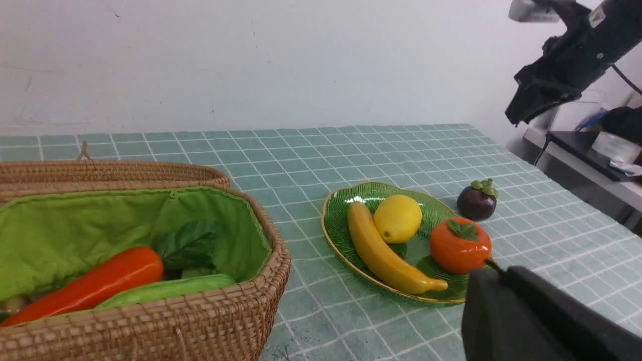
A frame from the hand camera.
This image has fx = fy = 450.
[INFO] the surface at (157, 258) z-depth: 16.5 inches
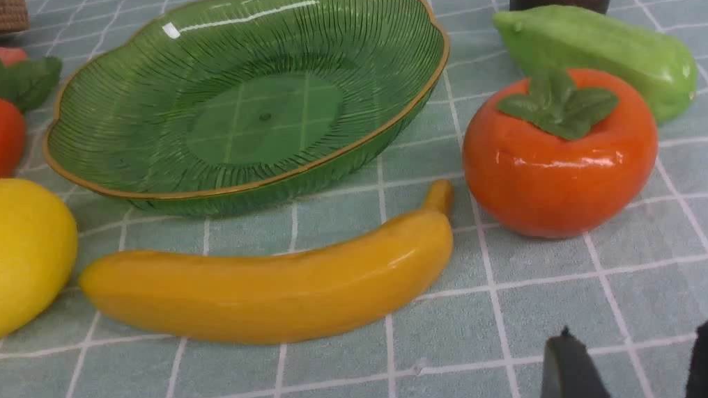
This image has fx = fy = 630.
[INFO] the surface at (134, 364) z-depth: 11.4 inches
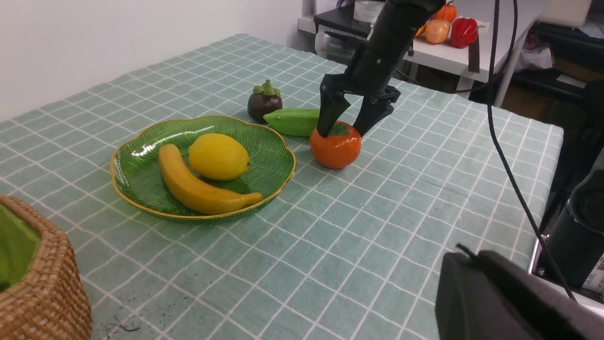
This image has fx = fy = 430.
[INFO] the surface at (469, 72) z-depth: 43.5 inches
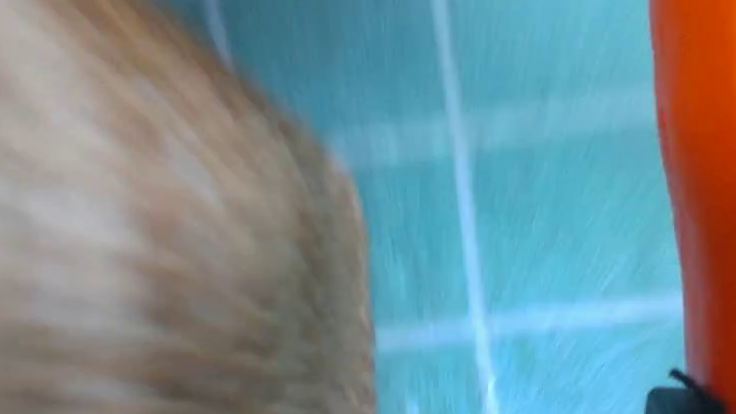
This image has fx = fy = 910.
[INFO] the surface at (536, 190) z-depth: 7.1 inches
